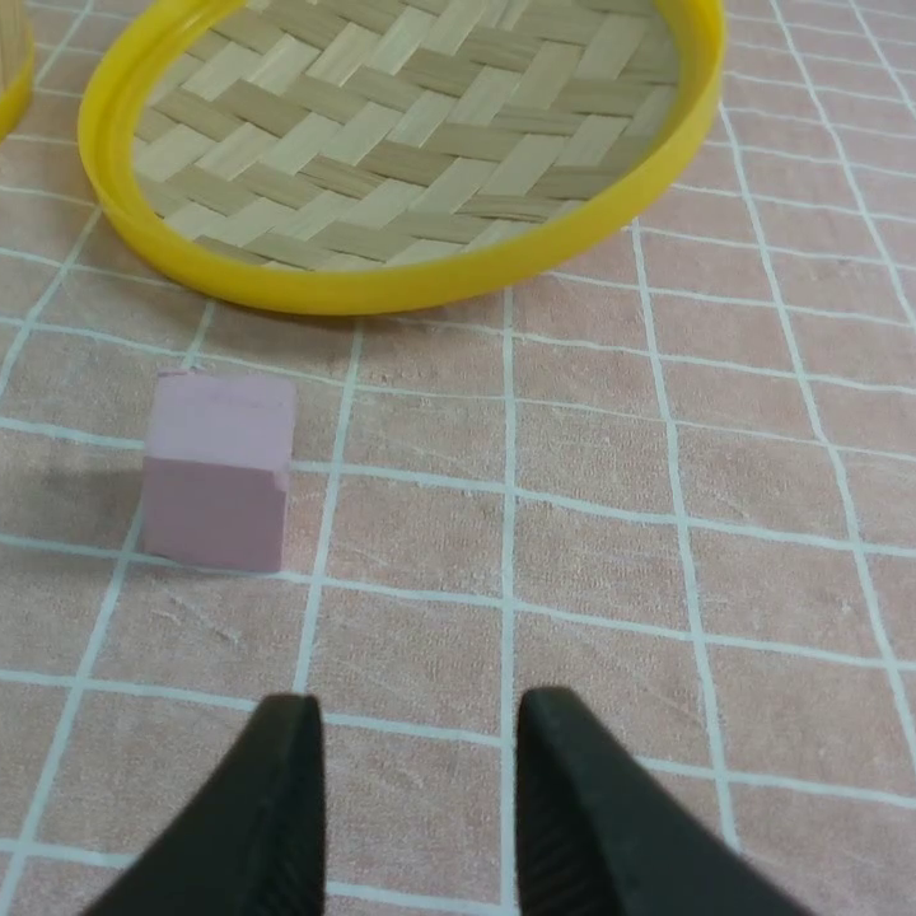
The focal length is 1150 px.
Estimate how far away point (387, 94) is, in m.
0.437
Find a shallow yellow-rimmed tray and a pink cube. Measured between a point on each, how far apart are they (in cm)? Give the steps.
Shallow yellow-rimmed tray: at (361, 157), depth ≈ 42.0 cm
Pink cube: at (220, 417), depth ≈ 27.6 cm
Difference across the image ≈ 10.8 cm
Depth difference = 42.0 − 27.6 = 14.4 cm
Total distance = √(difference across the image² + depth difference²) = √(10.8² + 14.4²) = 18.0 cm
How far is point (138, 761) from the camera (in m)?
0.246
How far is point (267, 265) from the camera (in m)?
0.379
